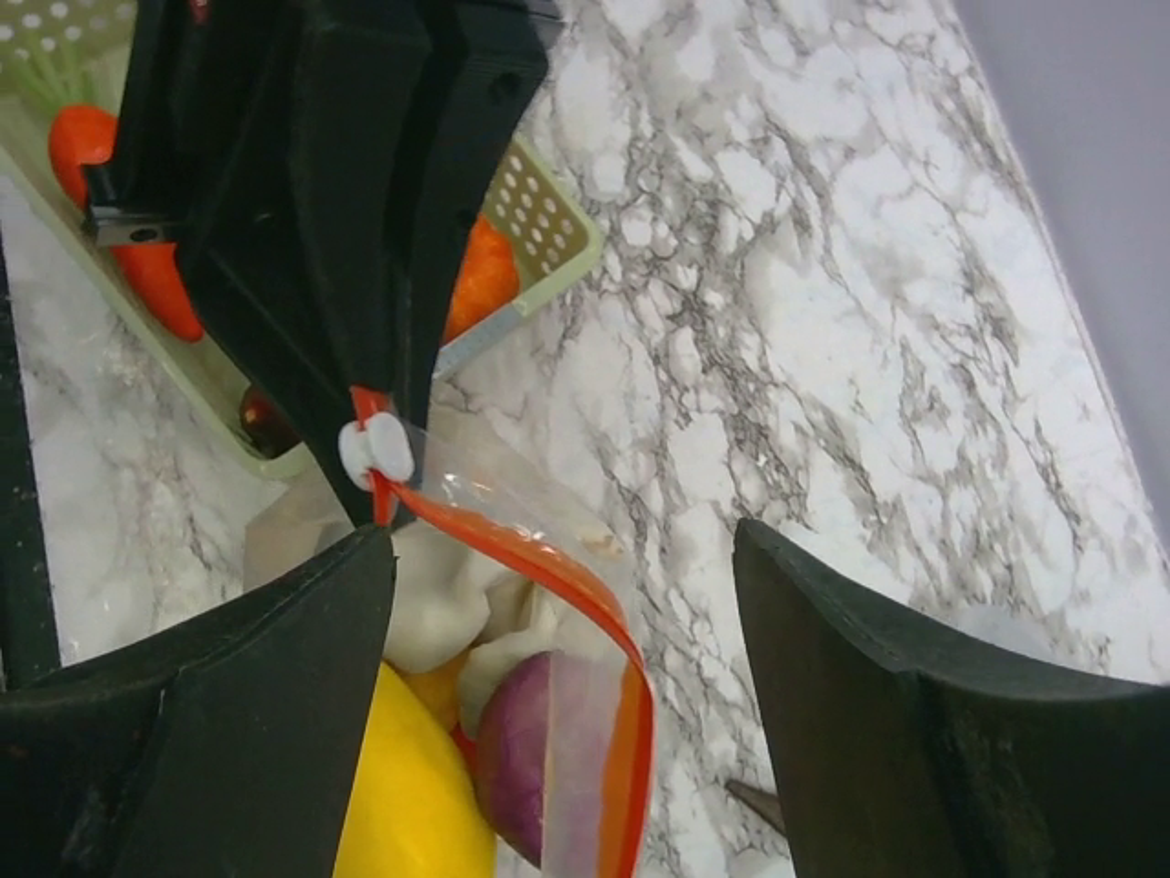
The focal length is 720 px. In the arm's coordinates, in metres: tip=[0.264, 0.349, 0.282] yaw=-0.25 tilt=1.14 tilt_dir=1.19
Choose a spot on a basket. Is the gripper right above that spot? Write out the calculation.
Basket: at (63, 46)
Going straight down, the gripper lands at: (480, 579)
Error right in the picture ≈ -0.218 m
Error up in the picture ≈ 0.283 m
Picture right, in the arm's axes = (cos(yaw), sin(yaw)) = (cos(-0.25), sin(-0.25)) = (0.969, -0.247)
Picture up, in the arm's axes = (-sin(yaw), cos(yaw)) = (0.247, 0.969)
Move = error right × picture right + error up × picture up = -0.218 × (0.969, -0.247) + 0.283 × (0.247, 0.969) = (-0.141, 0.328) m
Goal = tip + move = (0.264, 0.349) + (-0.141, 0.328) = (0.123, 0.677) m
Distance to move = √((-0.141)² + 0.328²) = 0.357 m
Lined up (within 0.02 m)? 0.357 ≥ 0.02, so no
